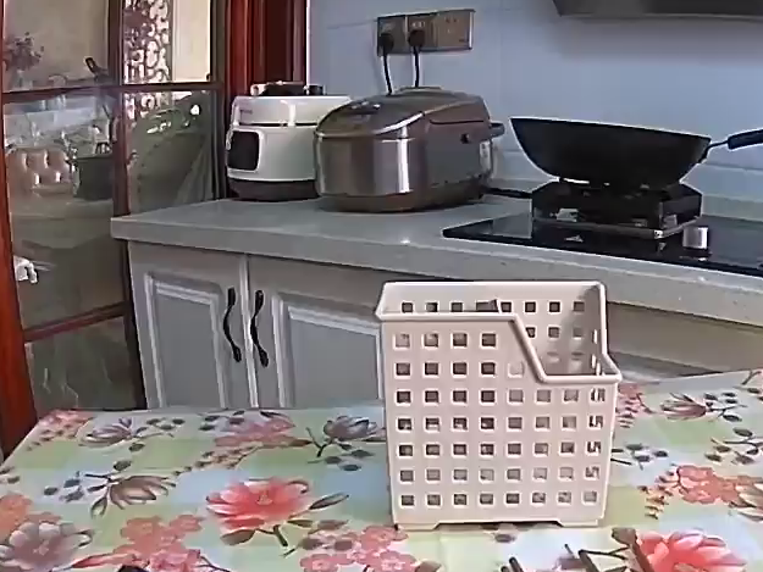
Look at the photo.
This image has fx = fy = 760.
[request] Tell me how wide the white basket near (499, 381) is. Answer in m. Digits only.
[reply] 0.142
